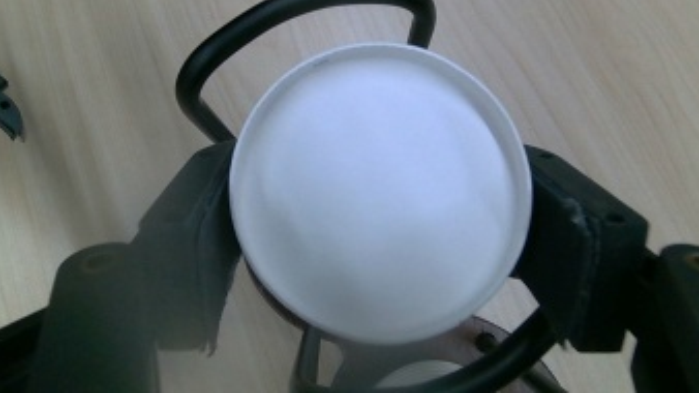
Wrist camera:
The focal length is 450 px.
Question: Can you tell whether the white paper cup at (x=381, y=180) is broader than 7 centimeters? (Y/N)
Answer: N.

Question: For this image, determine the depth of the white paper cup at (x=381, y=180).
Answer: 0.076 meters.

